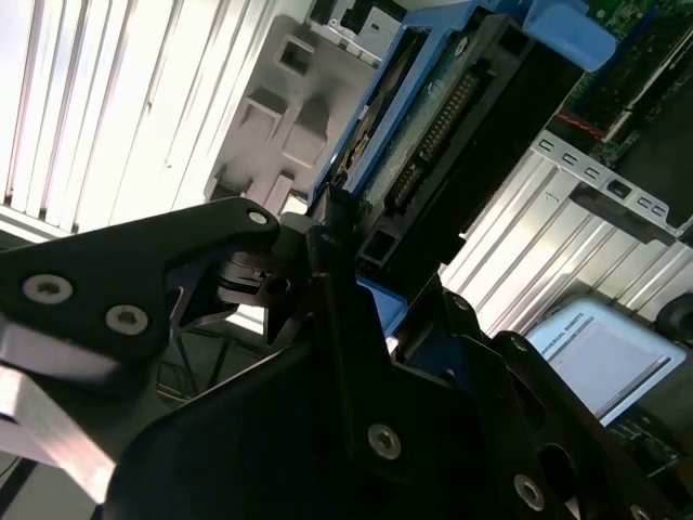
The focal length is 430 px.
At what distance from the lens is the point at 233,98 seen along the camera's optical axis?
45.9 centimetres

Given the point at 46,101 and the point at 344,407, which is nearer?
the point at 344,407

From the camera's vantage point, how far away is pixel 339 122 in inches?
18.23

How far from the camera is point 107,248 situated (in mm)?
82

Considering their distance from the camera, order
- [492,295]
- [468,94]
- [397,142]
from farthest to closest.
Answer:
1. [492,295]
2. [397,142]
3. [468,94]

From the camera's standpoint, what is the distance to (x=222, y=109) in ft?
1.52

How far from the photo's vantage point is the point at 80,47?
1.417 ft

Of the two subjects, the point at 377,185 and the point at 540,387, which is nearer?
the point at 540,387

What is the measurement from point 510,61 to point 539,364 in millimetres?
79

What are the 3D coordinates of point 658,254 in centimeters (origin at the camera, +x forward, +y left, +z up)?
(55.0, -40.7, 0.3)

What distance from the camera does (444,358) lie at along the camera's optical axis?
0.11 meters

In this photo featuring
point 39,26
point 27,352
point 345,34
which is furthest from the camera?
point 39,26

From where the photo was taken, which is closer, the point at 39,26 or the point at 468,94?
the point at 468,94

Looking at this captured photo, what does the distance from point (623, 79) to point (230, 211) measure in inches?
17.02

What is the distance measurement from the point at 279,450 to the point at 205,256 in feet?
0.15

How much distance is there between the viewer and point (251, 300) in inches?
4.56

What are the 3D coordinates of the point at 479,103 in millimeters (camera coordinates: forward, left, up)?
(103, -33, 37)

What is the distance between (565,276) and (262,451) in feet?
1.93

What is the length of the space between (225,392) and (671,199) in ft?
1.39

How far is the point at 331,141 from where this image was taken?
472 millimetres

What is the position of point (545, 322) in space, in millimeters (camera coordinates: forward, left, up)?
(562, -264, -86)

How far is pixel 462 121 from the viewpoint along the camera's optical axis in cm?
10.6

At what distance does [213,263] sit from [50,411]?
0.04 metres
